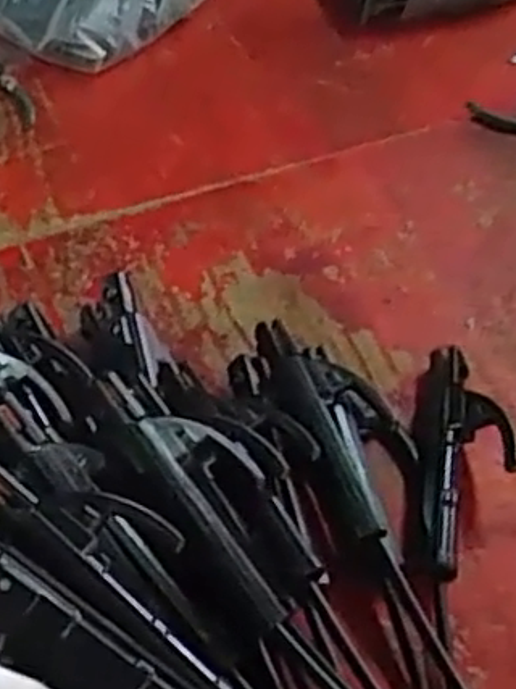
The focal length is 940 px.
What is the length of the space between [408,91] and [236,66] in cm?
18.7

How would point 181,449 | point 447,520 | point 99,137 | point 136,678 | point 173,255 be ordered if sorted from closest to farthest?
point 136,678 < point 181,449 < point 447,520 < point 173,255 < point 99,137

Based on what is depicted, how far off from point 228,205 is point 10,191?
21.4 cm

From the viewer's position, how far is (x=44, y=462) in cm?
57.9

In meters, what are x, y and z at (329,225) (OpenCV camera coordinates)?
(0.065, -0.110, 0.893)

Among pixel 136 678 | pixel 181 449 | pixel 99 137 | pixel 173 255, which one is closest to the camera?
pixel 136 678

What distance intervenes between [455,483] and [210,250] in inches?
12.38

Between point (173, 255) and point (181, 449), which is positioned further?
point (173, 255)

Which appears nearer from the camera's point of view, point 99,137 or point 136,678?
point 136,678

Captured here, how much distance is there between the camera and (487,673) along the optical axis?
25.64 inches

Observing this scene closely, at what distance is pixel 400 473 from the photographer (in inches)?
28.60

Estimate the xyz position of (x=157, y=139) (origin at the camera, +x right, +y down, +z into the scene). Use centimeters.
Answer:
(-10.6, -21.1, 97.8)

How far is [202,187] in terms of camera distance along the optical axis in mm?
924

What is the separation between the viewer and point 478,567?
0.695m

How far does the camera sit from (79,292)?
2.730 ft

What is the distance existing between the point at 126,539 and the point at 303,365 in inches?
8.41

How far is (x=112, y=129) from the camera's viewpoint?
983 mm

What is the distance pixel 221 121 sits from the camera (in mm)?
994

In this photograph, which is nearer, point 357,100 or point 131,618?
point 131,618

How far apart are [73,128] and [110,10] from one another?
133mm

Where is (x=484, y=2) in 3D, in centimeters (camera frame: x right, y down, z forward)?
(25.0, -38.2, 111.8)

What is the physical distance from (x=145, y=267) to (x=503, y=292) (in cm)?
31.6

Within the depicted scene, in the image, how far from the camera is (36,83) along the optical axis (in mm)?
1013
